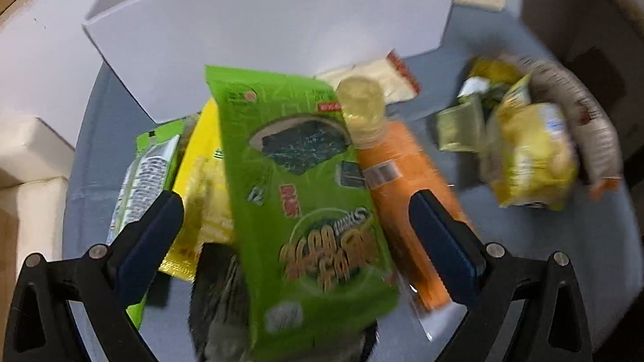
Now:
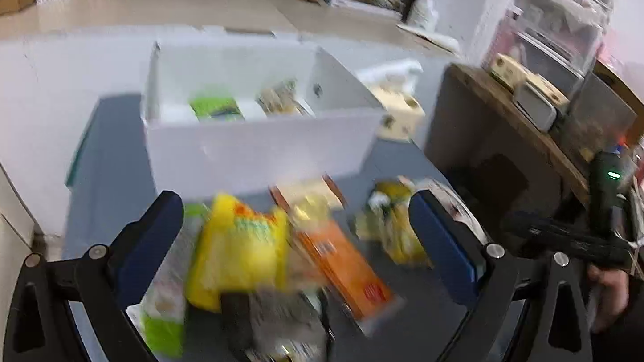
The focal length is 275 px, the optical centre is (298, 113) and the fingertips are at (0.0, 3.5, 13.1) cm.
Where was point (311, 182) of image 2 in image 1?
[368, 63]
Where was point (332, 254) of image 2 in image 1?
[392, 181]
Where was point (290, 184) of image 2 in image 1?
[335, 70]
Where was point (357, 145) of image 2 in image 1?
[433, 1]
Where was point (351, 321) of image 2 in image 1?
[411, 309]
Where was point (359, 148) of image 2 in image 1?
[436, 5]
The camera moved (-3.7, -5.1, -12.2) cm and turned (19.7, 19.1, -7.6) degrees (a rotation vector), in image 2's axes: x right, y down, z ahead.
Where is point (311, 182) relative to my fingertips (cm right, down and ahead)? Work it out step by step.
Match in image 1: (368, 63)
Lens distortion: small
With the camera's turn undone = (368, 63) rotated by (-19.7, -19.1, 7.6) degrees = (274, 163)
Parallax in x = 274 - 311 = -37 px
Pixels from centre = 274 - 298 = -24 px
Depth = (focal length · move right - pixels from centre · move ahead) / parallax = (275 · (-3.7) - (-24) · (-12.2)) / (-37) = (-1017.5 - 292.8) / (-37) = -1310.3 / (-37) = 35.4 cm
Right of the camera ≈ 1.7 cm
Down from the camera ≈ 9.2 cm
From the fingertips = (right, down, depth) - fingertips = (1.7, 9.2, 35.4) - (0.0, 3.5, 13.1) = (1.7, 5.7, 22.3) cm
If I closed now, would that point be between the fingertips? no
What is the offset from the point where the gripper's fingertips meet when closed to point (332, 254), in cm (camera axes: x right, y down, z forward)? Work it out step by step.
Match in image 1: (392, 181)
Lens distortion: too large to triangulate
Estimated depth ≈ 25.9 cm
Right of the camera ≈ 3.6 cm
Down from the camera ≈ 14.8 cm
From the fingertips = (right, down, depth) - fingertips = (3.6, 14.8, 25.9) - (0.0, 3.5, 13.1) = (3.6, 11.3, 12.8) cm
If I closed now, would that point be between the fingertips? no
